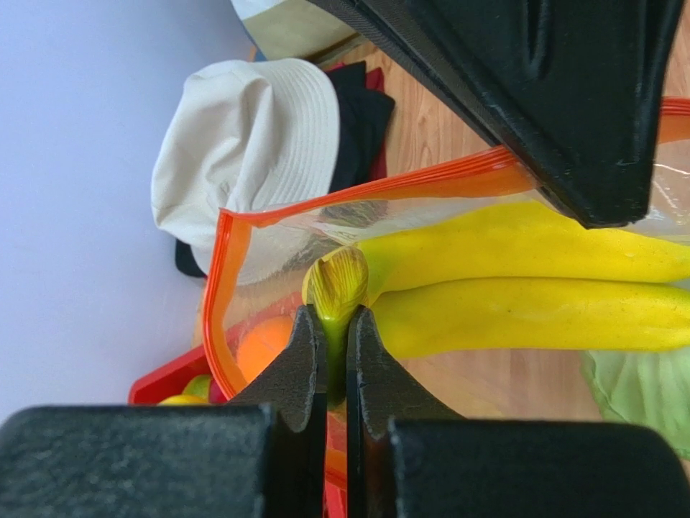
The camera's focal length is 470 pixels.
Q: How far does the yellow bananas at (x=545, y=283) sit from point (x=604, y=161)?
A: Straight line: 4.3 inches.
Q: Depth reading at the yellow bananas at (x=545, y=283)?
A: Somewhere near 7.4 inches.
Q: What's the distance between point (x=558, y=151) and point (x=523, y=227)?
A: The distance is about 3.7 inches.
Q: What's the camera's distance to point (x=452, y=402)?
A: That's 14.6 inches.
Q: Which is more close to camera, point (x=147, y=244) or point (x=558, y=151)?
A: Point (x=558, y=151) is nearer.
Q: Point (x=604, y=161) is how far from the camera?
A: The depth is 3.5 inches.
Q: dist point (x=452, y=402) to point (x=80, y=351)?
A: About 16.3 inches apart.
